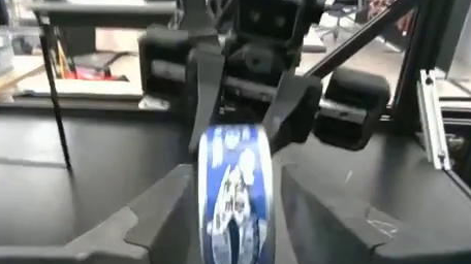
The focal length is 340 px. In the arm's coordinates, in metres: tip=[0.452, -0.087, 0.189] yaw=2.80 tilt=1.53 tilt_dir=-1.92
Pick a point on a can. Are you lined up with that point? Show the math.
Can: at (234, 201)
Spot straight below the gripper: (238, 177)
Error right in the picture ≈ -0.001 m
Error up in the picture ≈ -0.005 m
Picture right, in the arm's axes = (cos(yaw), sin(yaw)) = (cos(2.80), sin(2.80)) = (-0.942, 0.335)
Picture up, in the arm's axes = (-sin(yaw), cos(yaw)) = (-0.335, -0.942)
Move = error right × picture right + error up × picture up = -0.001 × (-0.942, 0.335) + (-0.005) × (-0.335, -0.942) = (0.003, 0.004) m
Goal = tip + move = (0.452, -0.087) + (0.003, 0.004) = (0.455, -0.083) m
Distance to move = √(0.003² + 0.004²) = 0.005 m
Lined up (within 0.02 m)? 0.005 < 0.02, so yes
